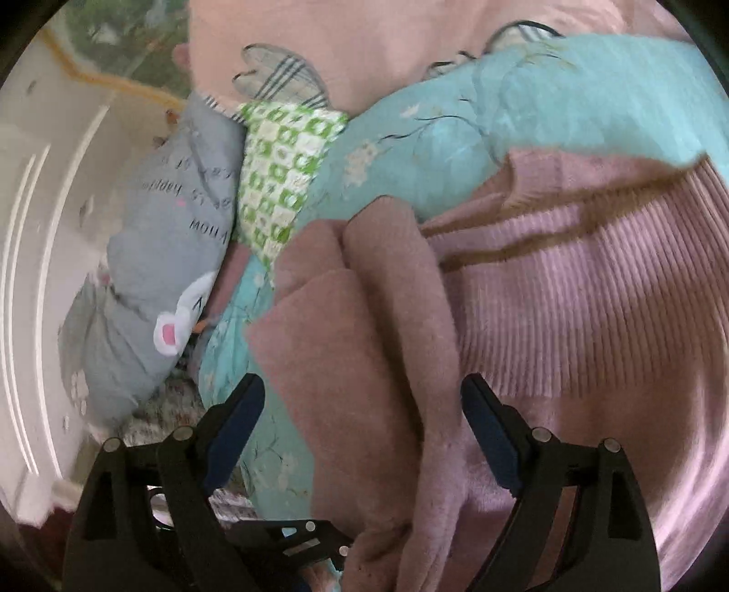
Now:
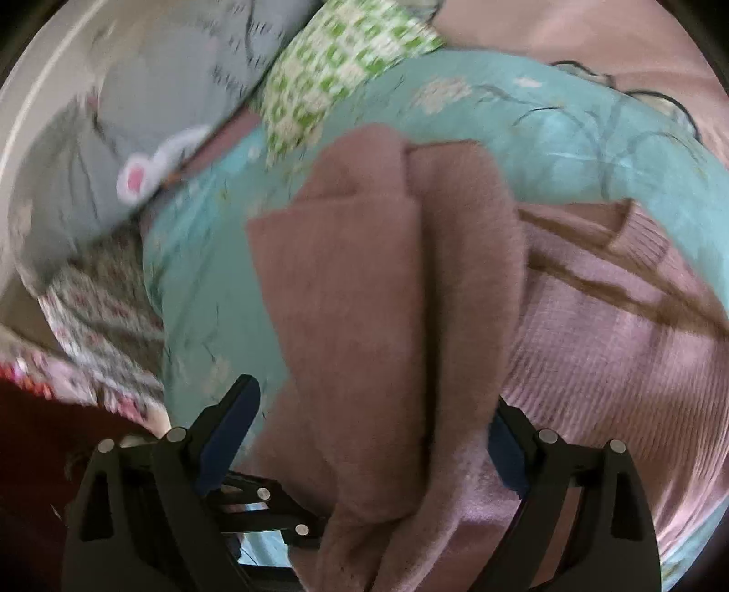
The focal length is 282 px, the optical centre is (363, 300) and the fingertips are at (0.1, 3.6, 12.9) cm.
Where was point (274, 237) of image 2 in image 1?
[263, 338]
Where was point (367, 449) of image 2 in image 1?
[361, 460]
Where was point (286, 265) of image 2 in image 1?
[276, 354]
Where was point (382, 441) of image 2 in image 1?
[371, 450]
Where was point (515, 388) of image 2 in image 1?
[482, 374]
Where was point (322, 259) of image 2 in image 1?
[293, 341]
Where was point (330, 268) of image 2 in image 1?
[299, 345]
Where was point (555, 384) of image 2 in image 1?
[517, 352]
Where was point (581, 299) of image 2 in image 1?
[504, 267]
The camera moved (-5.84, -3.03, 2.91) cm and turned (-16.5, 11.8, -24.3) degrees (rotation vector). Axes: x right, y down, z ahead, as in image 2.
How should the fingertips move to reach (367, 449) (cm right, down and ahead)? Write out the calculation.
Same point in image 1: (361, 460)
Lens distortion: too large to triangulate
Estimated depth ≈ 11.3 cm
Right of the camera ≈ 0.2 cm
Down from the camera ≈ 6.6 cm
Offset = (right, down, depth) - fingertips = (0.2, 6.6, 11.3) - (0.1, 3.6, 12.9) = (0.1, 3.0, -1.6) cm
Would the fingertips close on that exact spot? no
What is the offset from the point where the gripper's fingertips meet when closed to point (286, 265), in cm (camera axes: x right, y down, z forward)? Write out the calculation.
Same point in image 1: (276, 354)
Lens distortion: too large to triangulate
Estimated depth ≈ 13.4 cm
Right of the camera = (x - centre x) × depth / focal length = (286 - 363) × 13.4 / 282 = -3.7 cm
Down from the camera = (y - centre y) × depth / focal length = (265 - 300) × 13.4 / 282 = -1.7 cm
Offset = (right, down, depth) - fingertips = (-3.7, -1.7, 13.4) - (0.1, 3.6, 12.9) = (-3.8, -5.3, 0.5) cm
Would the fingertips close on that exact spot? no
